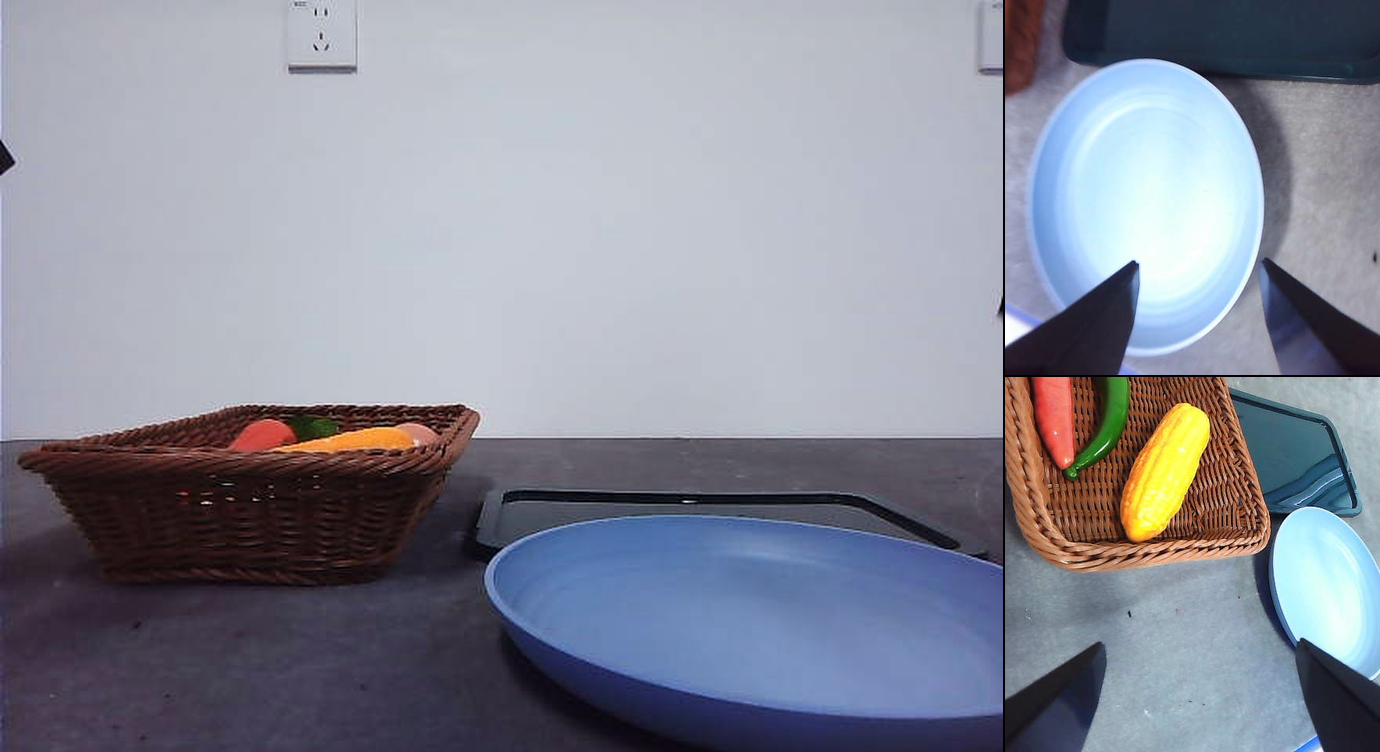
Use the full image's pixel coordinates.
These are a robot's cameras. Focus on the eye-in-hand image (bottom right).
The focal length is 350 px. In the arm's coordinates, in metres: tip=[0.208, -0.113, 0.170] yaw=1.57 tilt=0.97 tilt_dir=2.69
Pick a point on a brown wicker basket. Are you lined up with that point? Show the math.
Brown wicker basket: at (1078, 548)
Spot straight below the gripper: (1084, 699)
Error right in the picture ~ -0.033 m
Error up in the picture ~ 0.071 m
Picture right, in the arm's axes = (cos(yaw), sin(yaw)) = (cos(1.57), sin(1.57)) = (0.001, 1.000)
Picture up, in the arm's axes = (-sin(yaw), cos(yaw)) = (-1.000, 0.001)
Move = error right * picture right + error up * picture up = -0.033 * (0.001, 1.000) + 0.071 * (-1.000, 0.001) = (-0.071, -0.033) m
Goal = tip + move = (0.208, -0.113) + (-0.071, -0.033) = (0.137, -0.146) m
Length of the move = sqrt((-0.071)**2 + (-0.033)**2) = 0.078 m
Lined up (within 0.02 m)? 0.078 >= 0.02, so no
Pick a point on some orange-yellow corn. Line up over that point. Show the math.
Orange-yellow corn: at (1163, 472)
Spot straight below the gripper: (1084, 699)
Error right in the picture ~ 0.019 m
Error up in the picture ~ 0.156 m
Picture right, in the arm's axes = (cos(yaw), sin(yaw)) = (cos(1.57), sin(1.57)) = (0.001, 1.000)
Picture up, in the arm's axes = (-sin(yaw), cos(yaw)) = (-1.000, 0.001)
Move = error right * picture right + error up * picture up = 0.019 * (0.001, 1.000) + 0.156 * (-1.000, 0.001) = (-0.156, 0.019) m
Goal = tip + move = (0.208, -0.113) + (-0.156, 0.019) = (0.052, -0.094) m
Length of the move = sqrt((-0.156)**2 + 0.019**2) = 0.157 m
Lined up already (within 0.02 m)? 0.157 >= 0.02, so no
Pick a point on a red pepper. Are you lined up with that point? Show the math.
Red pepper: at (1053, 413)
Spot straight below the gripper: (1084, 699)
Error right in the picture ~ -0.063 m
Error up in the picture ~ 0.180 m
Picture right, in the arm's axes = (cos(yaw), sin(yaw)) = (cos(1.57), sin(1.57)) = (0.001, 1.000)
Picture up, in the arm's axes = (-sin(yaw), cos(yaw)) = (-1.000, 0.001)
Move = error right * picture right + error up * picture up = -0.063 * (0.001, 1.000) + 0.180 * (-1.000, 0.001) = (-0.180, -0.063) m
Goal = tip + move = (0.208, -0.113) + (-0.180, -0.063) = (0.028, -0.176) m
Length of the move = sqrt((-0.180)**2 + (-0.063)**2) = 0.191 m
Lined up (within 0.02 m)? 0.191 >= 0.02, so no
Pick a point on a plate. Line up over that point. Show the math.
Plate: at (1329, 592)
Spot straight below the gripper: (1084, 699)
Error right in the picture ~ 0.273 m
Error up in the picture ~ 0.136 m
Picture right, in the arm's axes = (cos(yaw), sin(yaw)) = (cos(1.57), sin(1.57)) = (0.001, 1.000)
Picture up, in the arm's axes = (-sin(yaw), cos(yaw)) = (-1.000, 0.001)
Move = error right * picture right + error up * picture up = 0.273 * (0.001, 1.000) + 0.136 * (-1.000, 0.001) = (-0.136, 0.273) m
Goal = tip + move = (0.208, -0.113) + (-0.136, 0.273) = (0.072, 0.160) m
Length of the move = sqrt((-0.136)**2 + 0.273**2) = 0.305 m
Lined up already (within 0.02 m)? 0.305 >= 0.02, so no
